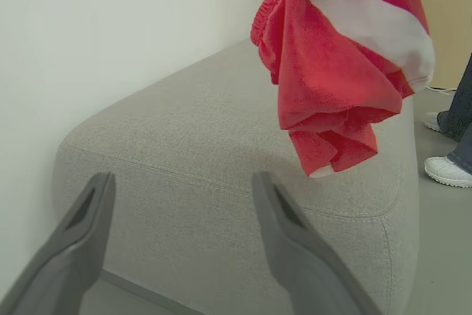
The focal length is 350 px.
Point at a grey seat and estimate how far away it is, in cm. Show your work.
Position in the image: (182, 140)
Opposite edges: (75, 130), (417, 249)
Size in pixels = √((417 - 75)² + (249 - 130)²) = 362 px
Actual size ≈ 50.8 cm
Distance = focal length × actual size / size in pixels = 350 × 50.8 / 362 = 49.1 cm
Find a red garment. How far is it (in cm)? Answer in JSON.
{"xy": [341, 37], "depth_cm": 23.9}
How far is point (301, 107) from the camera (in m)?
0.235
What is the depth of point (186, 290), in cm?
49.4
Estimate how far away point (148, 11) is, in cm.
77.5
